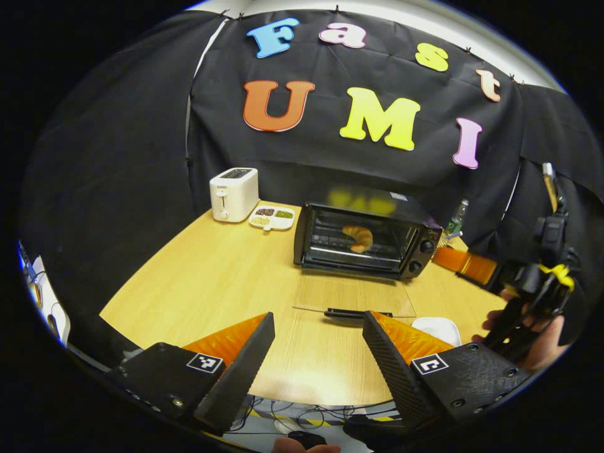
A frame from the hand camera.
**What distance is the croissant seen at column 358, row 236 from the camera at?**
45.2 centimeters.

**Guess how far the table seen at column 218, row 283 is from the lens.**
39.2 centimeters.

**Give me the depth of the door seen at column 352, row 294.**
40.3 centimeters.

